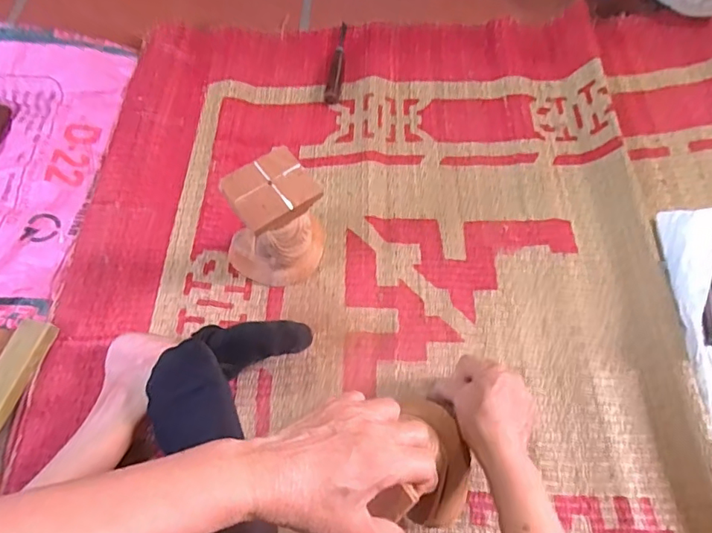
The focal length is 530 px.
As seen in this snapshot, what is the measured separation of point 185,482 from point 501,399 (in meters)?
0.283

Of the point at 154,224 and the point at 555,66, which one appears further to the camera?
the point at 555,66

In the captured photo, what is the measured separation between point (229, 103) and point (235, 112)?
18 millimetres

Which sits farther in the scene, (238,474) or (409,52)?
(409,52)

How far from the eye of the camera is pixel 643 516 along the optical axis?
1.678ft

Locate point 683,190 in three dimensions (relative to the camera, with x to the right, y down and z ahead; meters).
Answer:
(0.423, -0.098, 0.678)

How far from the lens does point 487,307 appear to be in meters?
0.621

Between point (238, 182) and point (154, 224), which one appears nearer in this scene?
point (238, 182)

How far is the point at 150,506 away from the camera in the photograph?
10.92 inches

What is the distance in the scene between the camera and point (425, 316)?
24.34 inches

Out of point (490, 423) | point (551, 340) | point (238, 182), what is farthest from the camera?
point (551, 340)

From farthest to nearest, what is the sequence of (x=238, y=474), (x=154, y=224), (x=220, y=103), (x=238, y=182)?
(x=220, y=103) → (x=154, y=224) → (x=238, y=182) → (x=238, y=474)

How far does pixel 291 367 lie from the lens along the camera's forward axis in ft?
1.948

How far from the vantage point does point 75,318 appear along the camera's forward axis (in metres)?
0.621

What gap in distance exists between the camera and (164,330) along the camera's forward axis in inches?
24.13

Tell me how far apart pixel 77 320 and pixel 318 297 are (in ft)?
0.935

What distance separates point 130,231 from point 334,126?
1.029ft

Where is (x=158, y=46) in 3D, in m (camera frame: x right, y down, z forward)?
(-0.303, -0.338, 0.806)

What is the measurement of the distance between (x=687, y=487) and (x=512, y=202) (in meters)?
0.366

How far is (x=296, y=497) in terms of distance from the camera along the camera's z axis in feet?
1.016

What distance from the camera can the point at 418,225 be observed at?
2.217 ft

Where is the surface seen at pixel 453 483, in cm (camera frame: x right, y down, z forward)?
(8.9, 19.8, 47.9)

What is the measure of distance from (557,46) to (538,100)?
10.7 cm
